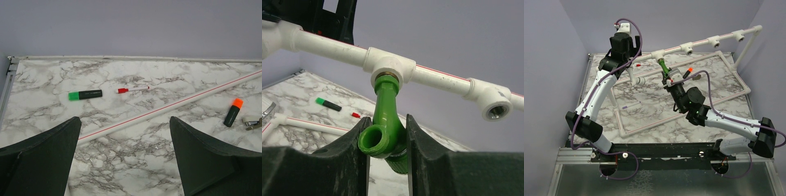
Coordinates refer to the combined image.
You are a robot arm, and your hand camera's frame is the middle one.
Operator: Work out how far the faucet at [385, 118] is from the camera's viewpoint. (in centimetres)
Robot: 12.9
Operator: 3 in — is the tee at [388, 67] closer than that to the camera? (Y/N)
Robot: N
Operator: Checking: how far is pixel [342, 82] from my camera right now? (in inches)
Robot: 30.7
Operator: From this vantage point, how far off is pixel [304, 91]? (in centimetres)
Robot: 67.9
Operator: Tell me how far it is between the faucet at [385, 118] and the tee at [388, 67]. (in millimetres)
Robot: 69
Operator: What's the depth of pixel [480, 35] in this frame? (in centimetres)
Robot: 49.1
